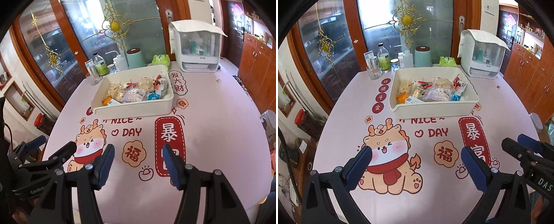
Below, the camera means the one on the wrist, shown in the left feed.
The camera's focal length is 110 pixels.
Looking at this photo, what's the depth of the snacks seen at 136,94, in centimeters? 37.0 centimeters.
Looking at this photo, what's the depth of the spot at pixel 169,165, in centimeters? 9.3 centimeters.
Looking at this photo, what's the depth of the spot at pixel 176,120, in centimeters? 36.1 centimeters.
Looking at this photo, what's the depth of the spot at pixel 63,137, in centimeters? 44.7 centimeters.
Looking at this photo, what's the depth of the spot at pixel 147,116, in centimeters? 40.0 centimeters.
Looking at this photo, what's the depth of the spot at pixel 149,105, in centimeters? 34.3 centimeters.
